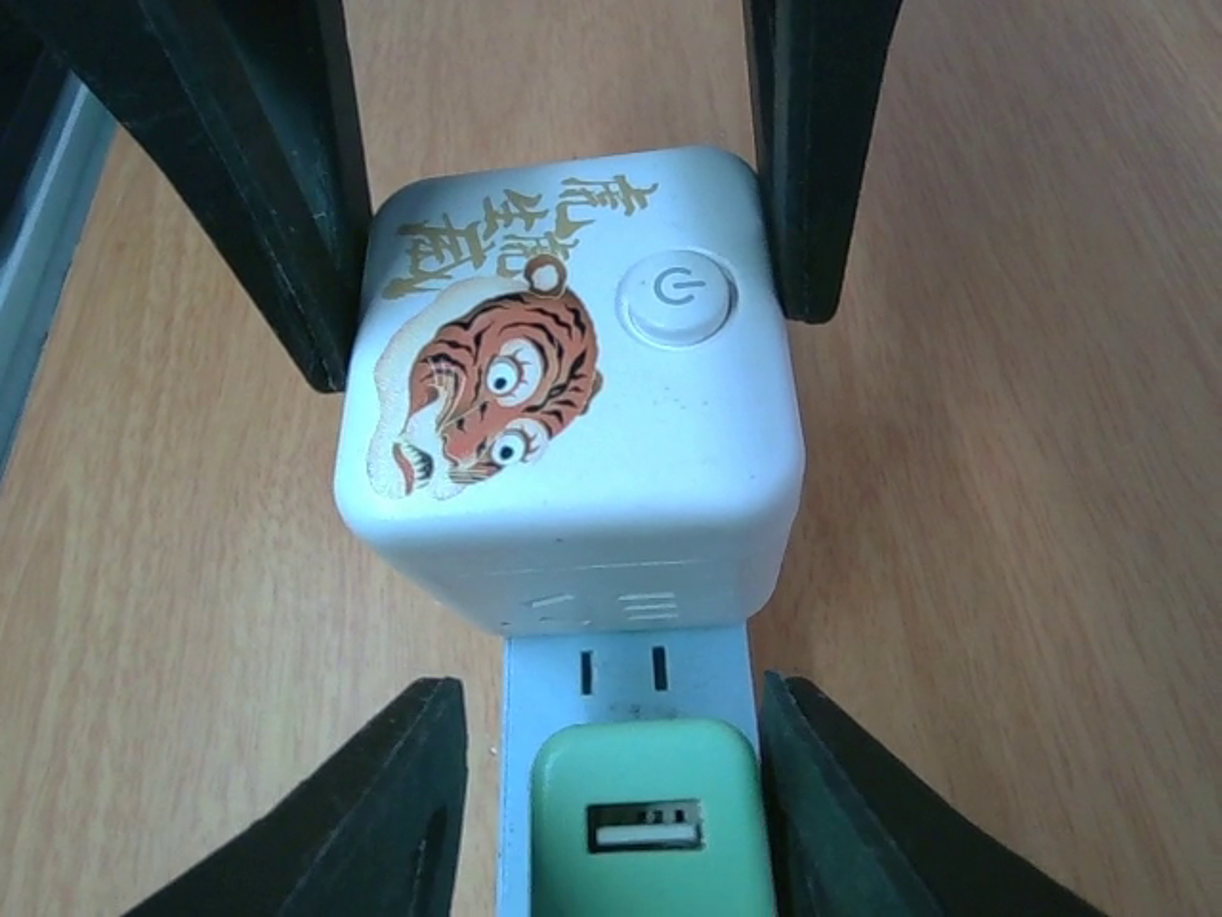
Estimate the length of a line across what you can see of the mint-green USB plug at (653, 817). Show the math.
Physical size ≈ 2.5 cm
Opposite edges: (531, 817), (762, 817)
Apparent size = 762 − 531 = 231 px
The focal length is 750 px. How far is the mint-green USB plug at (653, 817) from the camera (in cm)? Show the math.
Distance = focal length × physical size ÷ apparent size = 750 × 2.5 ÷ 231 = 8.1 cm
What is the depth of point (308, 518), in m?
0.184
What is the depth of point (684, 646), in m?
0.128
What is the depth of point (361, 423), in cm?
9.1
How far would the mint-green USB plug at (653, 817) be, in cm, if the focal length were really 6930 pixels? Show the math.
Distance = focal length × physical size ÷ apparent size = 6930 × 2.5 ÷ 231 = 75.0 cm
